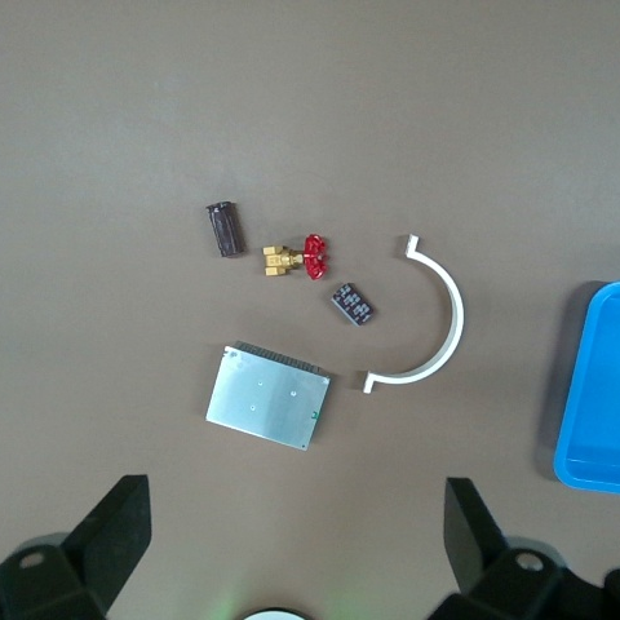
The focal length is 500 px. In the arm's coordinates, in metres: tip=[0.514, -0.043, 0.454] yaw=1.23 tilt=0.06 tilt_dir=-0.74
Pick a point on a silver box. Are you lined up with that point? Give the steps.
Silver box: pixel (268, 394)
Going straight down, the gripper lands at: (329, 311)
Error right in the picture ≈ -0.074 m
Error up in the picture ≈ -0.095 m
Picture right, in the arm's axes = (cos(yaw), sin(yaw)) = (cos(1.23), sin(1.23)) = (0.334, 0.942)
Picture up, in the arm's axes = (-sin(yaw), cos(yaw)) = (-0.942, 0.334)
Move = error right × picture right + error up × picture up = -0.074 × (0.334, 0.942) + (-0.095) × (-0.942, 0.334) = (0.065, -0.101) m
Target = tip + move = (0.514, -0.043) + (0.065, -0.101) = (0.579, -0.144) m
Length of the move = √(0.065² + (-0.101)²) = 0.120 m
Lined up (within 0.02 m)? 0.120 ≥ 0.02, so no
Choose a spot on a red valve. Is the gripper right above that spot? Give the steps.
Red valve: pixel (314, 246)
Going straight down, the gripper lands at: (329, 311)
Error right in the picture ≈ -0.015 m
Error up in the picture ≈ 0.081 m
Picture right, in the arm's axes = (cos(yaw), sin(yaw)) = (cos(1.23), sin(1.23)) = (0.334, 0.942)
Picture up, in the arm's axes = (-sin(yaw), cos(yaw)) = (-0.942, 0.334)
Move = error right × picture right + error up × picture up = -0.015 × (0.334, 0.942) + 0.081 × (-0.942, 0.334) = (-0.081, 0.013) m
Target = tip + move = (0.514, -0.043) + (-0.081, 0.013) = (0.433, -0.030) m
Length of the move = √((-0.081)² + 0.013²) = 0.082 m
Lined up (within 0.02 m)? 0.082 ≥ 0.02, so no
